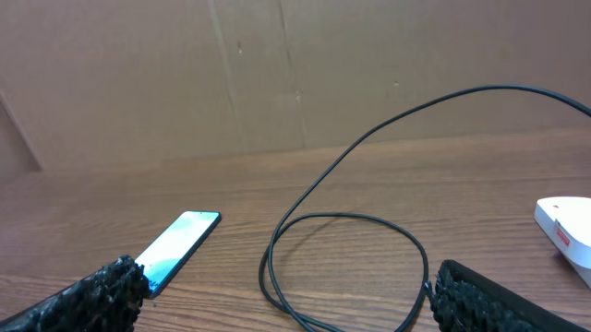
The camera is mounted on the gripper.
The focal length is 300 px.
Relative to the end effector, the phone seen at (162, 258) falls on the left.
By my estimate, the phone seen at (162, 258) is 39.3 centimeters from the camera.
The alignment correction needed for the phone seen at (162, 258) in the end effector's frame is 17.3 centimeters to the left and 20.5 centimeters down.
